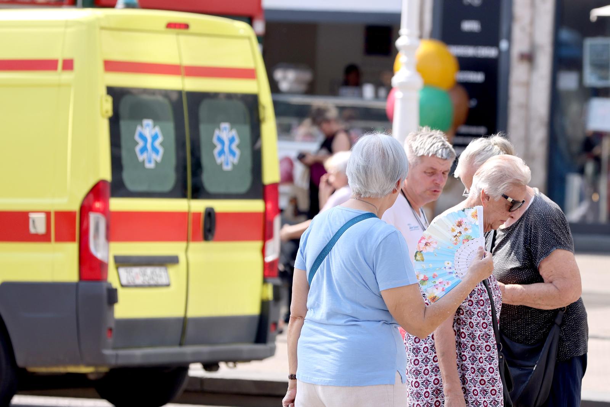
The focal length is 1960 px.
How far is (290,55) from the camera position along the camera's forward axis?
27359 millimetres

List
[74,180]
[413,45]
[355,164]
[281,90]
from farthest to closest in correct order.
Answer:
[281,90] → [413,45] → [74,180] → [355,164]

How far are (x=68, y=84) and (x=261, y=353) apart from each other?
2233 millimetres

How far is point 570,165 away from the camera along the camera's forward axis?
27344mm

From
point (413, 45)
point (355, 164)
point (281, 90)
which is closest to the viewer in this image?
point (355, 164)

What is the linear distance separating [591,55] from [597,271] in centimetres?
453

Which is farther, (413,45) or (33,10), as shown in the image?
(413,45)

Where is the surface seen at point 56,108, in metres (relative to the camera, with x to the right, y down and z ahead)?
(-1.38, -0.53, 10.88)

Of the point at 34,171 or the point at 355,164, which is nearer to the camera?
the point at 355,164

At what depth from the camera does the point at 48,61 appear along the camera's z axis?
1096cm

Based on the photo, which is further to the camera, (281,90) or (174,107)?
(281,90)

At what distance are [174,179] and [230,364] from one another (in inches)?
151

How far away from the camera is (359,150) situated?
6258mm

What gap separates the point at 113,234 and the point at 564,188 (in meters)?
17.2

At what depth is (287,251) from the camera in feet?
54.4

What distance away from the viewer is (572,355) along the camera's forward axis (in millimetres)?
7527

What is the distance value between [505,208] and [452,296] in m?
0.68

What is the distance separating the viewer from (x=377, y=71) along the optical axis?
26672mm

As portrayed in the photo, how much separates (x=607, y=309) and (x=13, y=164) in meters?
9.37

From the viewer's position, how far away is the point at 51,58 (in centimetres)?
1096

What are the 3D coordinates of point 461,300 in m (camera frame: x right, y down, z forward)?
(0.50, 0.31, 6.25)

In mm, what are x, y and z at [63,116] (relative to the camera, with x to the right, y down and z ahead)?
(-1336, -478, 10844)

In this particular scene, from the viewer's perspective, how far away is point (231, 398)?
547 inches
